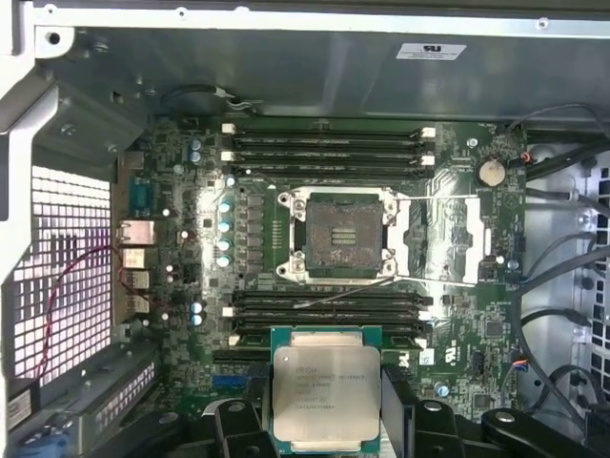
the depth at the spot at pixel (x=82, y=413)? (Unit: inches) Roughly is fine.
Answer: Maybe 8 inches.
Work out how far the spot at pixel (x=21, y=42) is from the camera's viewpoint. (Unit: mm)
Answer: Its depth is about 144 millimetres.
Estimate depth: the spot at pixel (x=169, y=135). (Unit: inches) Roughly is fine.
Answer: Looks like 12 inches.
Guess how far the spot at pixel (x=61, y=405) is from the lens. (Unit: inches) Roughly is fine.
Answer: Close to 8 inches.
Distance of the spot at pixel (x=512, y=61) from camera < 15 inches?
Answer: yes
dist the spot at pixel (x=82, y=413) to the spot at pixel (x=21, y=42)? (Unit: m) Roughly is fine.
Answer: About 0.17 metres, straight-line.
